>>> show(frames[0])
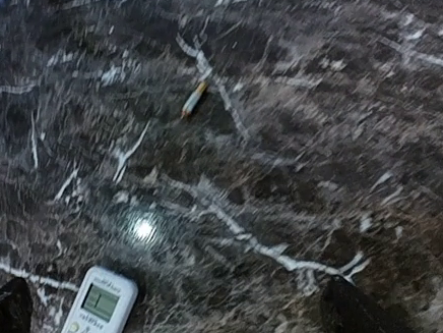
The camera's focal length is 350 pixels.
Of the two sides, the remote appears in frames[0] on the left.
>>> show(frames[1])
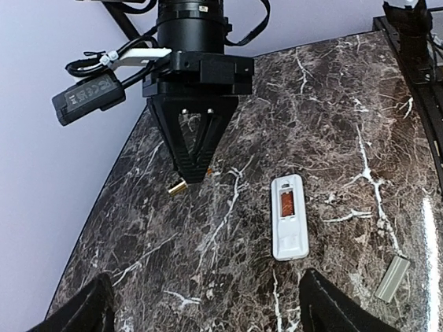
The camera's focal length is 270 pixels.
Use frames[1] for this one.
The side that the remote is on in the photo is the right.
